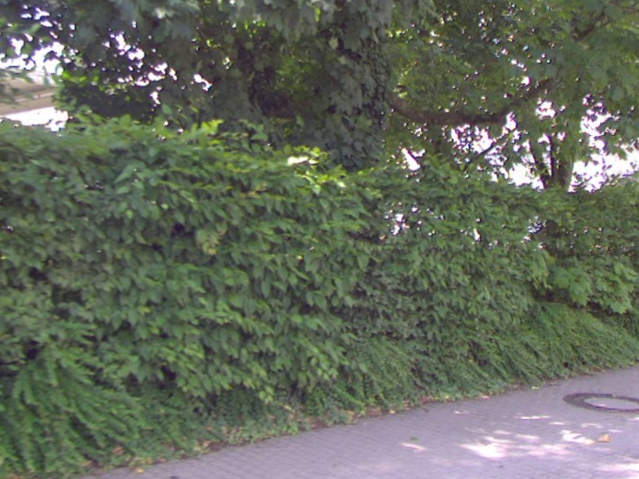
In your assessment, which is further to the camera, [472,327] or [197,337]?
[472,327]

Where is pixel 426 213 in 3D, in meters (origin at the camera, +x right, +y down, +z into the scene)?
(0.87, -0.21, 7.38)

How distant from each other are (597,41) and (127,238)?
18.4 feet

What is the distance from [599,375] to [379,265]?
2.97 meters

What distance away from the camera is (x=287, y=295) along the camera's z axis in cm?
627

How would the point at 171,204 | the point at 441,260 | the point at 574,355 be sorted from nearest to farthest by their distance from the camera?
the point at 171,204 < the point at 441,260 < the point at 574,355

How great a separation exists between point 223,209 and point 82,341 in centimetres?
124

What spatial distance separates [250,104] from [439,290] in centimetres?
263

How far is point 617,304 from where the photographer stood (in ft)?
32.3

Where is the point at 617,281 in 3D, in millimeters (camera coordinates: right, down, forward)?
(3157, 437, 9841)

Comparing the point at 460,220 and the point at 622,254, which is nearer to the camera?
the point at 460,220

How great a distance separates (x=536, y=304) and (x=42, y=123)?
5436mm

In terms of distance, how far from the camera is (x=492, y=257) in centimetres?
792

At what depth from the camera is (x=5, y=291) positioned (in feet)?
15.8

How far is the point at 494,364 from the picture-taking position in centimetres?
818

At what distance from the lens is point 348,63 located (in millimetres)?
9829

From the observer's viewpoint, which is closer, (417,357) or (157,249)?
(157,249)

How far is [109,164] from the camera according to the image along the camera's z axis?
5.42m

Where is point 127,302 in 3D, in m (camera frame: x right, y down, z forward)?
(-1.19, 0.37, 5.31)

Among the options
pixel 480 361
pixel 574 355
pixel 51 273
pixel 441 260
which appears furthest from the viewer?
pixel 574 355

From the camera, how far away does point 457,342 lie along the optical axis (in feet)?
25.3

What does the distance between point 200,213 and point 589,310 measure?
5378mm

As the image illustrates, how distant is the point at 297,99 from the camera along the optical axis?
8.47 meters
